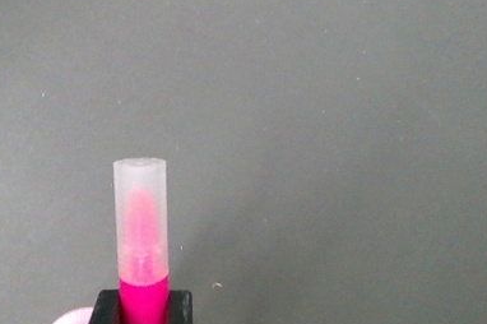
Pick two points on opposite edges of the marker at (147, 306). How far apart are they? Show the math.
Real span: about 1.4 cm
Opposite edges: (121, 308), (168, 306)
Span in the image = sqrt((168 - 121)^2 + (308 - 306)^2) = 47 px
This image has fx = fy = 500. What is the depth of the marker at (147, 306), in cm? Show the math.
Depth = focal length * real span / span in the image = 500 * 1.4 / 47 = 14.9 cm
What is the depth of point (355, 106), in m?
0.472
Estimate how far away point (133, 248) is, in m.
0.145
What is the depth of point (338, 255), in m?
0.449
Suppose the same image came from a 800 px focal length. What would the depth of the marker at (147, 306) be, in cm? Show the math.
Depth = focal length * real span / span in the image = 800 * 1.4 / 47 = 23.8 cm
